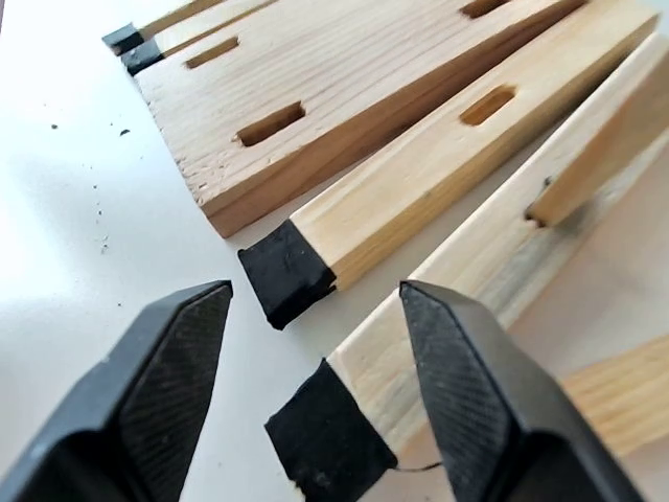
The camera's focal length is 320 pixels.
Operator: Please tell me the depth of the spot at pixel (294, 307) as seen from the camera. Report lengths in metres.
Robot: Approx. 0.117 m
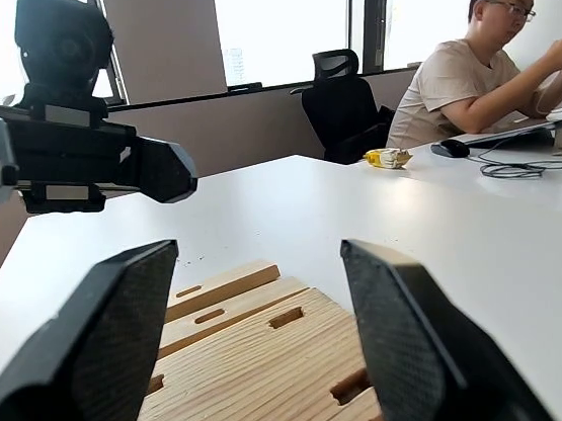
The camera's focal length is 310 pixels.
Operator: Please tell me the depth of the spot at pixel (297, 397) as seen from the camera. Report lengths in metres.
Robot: Approx. 0.194 m
